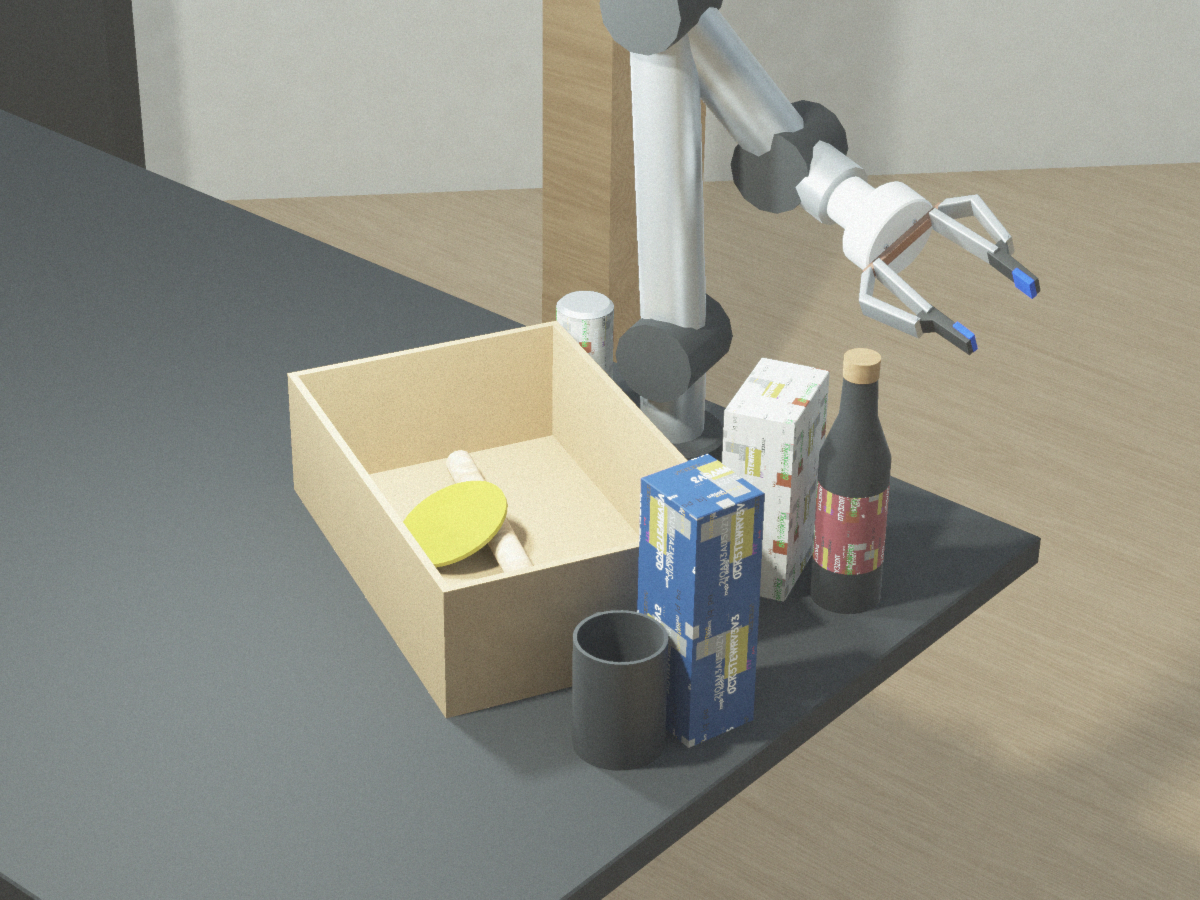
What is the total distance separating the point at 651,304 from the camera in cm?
226.9

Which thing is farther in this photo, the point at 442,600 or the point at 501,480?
the point at 501,480

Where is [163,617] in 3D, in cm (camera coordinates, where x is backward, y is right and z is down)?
(-214.1, -36.6, 14.1)

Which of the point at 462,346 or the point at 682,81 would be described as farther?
the point at 462,346

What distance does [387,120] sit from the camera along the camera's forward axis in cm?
475.0

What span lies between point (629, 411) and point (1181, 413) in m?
2.126

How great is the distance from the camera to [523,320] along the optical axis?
14.392ft

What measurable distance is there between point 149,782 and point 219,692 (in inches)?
4.86

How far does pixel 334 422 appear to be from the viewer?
2.297m

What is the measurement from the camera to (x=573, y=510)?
2290 millimetres

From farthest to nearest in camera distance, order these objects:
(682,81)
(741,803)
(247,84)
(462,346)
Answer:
(247,84) > (741,803) > (462,346) > (682,81)

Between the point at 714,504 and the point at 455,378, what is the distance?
49.0 cm

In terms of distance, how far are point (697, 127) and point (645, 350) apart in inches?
8.28

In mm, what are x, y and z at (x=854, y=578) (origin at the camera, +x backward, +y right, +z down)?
(-2139, 213, 108)

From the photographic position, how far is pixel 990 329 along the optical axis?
14.366 feet

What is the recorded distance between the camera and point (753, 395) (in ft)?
6.966

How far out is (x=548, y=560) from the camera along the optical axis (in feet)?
7.278
